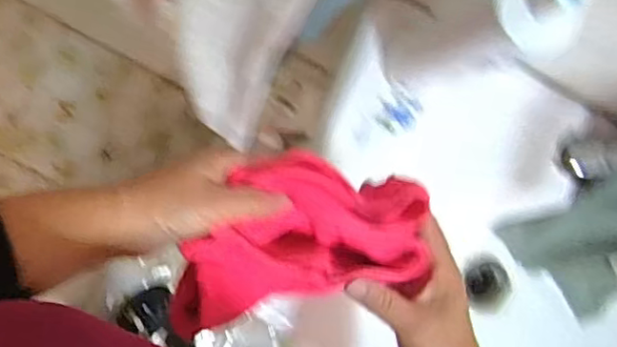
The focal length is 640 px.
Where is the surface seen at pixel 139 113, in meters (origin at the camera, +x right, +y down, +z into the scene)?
(-0.357, -0.125, 1.321)

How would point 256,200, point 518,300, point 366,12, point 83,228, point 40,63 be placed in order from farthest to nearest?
1. point 40,63
2. point 518,300
3. point 366,12
4. point 256,200
5. point 83,228

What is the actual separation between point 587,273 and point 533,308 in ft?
0.438

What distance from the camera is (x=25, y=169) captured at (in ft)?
4.071

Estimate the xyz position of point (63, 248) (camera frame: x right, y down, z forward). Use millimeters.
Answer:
(-150, 45, 372)

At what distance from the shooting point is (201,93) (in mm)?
420

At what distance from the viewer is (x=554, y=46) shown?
51.0 centimetres

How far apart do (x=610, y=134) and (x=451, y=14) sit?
21.5cm

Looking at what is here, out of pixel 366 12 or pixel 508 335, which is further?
pixel 508 335

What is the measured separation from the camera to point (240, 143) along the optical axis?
0.433m

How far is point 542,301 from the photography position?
85.3 cm

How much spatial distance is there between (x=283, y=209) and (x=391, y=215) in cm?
7.1

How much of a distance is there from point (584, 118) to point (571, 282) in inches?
8.42

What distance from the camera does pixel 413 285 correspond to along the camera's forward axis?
17.64 inches

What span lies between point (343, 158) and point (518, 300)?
37.6 centimetres

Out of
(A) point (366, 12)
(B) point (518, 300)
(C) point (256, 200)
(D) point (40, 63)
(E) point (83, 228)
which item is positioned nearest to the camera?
(E) point (83, 228)

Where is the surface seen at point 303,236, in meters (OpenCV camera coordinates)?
(-0.005, 0.046, 0.460)

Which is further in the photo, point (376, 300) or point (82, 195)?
point (376, 300)

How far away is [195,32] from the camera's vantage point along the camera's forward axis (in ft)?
1.221

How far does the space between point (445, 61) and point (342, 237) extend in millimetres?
246

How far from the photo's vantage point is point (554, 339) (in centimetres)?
83.6

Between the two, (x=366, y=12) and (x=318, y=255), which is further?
(x=366, y=12)

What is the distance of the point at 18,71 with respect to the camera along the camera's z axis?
125.7cm
